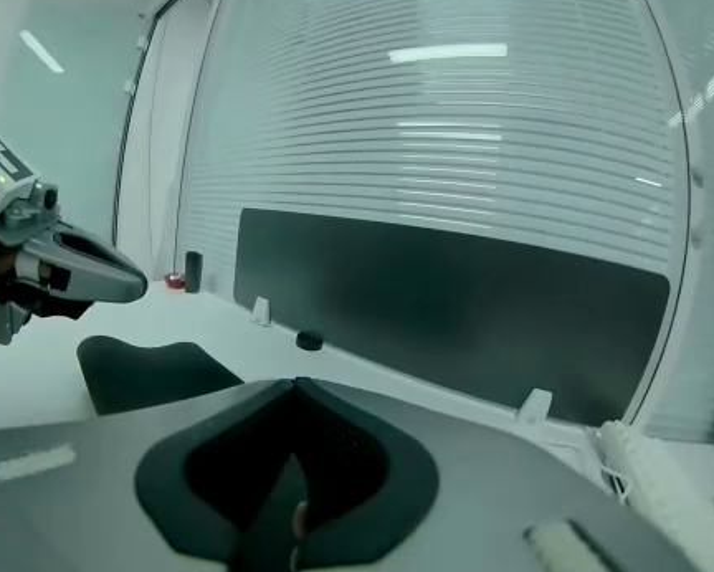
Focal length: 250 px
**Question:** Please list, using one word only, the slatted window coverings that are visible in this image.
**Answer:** Blinds

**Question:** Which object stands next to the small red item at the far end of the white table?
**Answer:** A dark upright cylindrical object stands next to the small red item.

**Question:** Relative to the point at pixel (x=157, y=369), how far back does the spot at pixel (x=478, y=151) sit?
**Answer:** About 83mm.

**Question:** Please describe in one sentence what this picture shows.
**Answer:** A wrist-mounted camera view shows a gripper in the foreground, another robotic gripper at the left, and a white table with a dark divider panel in front of a glass wall with horizontal blinds.

